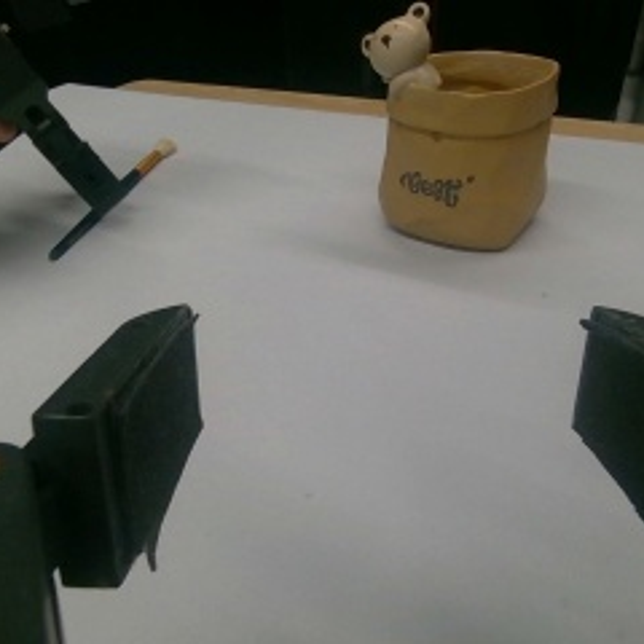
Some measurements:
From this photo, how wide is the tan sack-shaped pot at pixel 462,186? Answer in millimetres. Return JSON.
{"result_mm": 72}
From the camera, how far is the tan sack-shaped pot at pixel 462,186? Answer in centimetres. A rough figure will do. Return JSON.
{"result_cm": 27}
